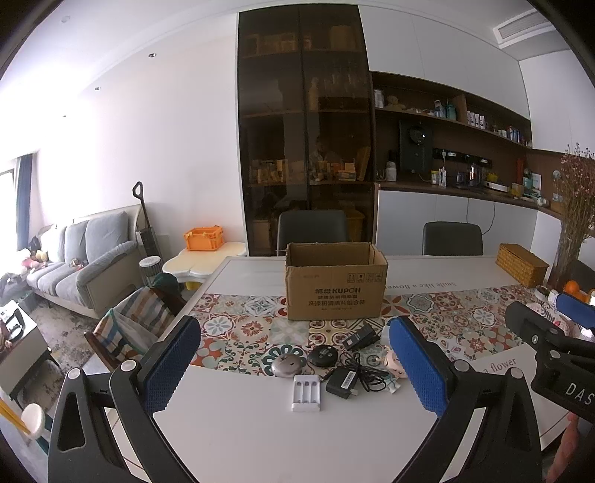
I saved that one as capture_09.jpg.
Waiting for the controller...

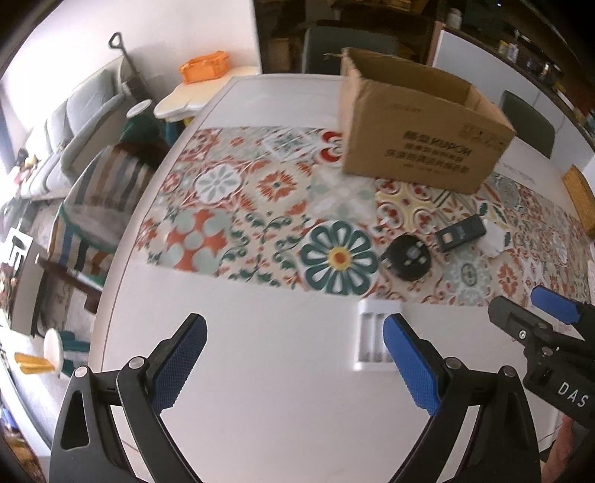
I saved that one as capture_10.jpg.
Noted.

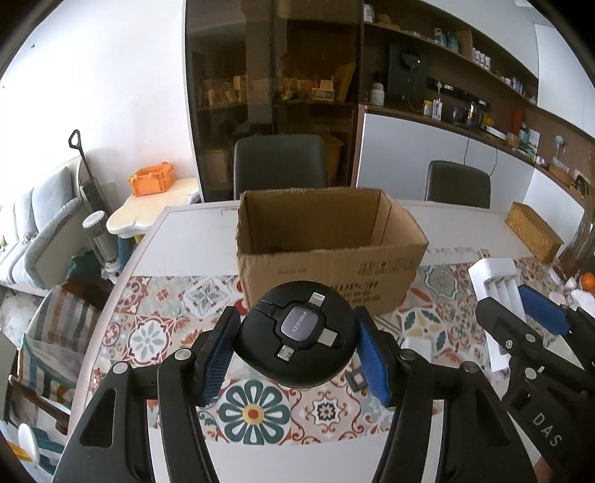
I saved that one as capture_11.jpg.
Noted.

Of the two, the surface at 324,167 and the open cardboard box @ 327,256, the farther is the surface at 324,167.
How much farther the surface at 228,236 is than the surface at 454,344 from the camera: 22 centimeters.
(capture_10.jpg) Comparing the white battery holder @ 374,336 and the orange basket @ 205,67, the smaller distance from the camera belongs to the white battery holder.
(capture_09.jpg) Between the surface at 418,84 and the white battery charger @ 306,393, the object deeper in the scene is the surface at 418,84.
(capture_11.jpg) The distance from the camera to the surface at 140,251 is 46 centimeters.
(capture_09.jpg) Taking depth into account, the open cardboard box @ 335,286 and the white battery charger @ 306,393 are 24 centimeters apart.
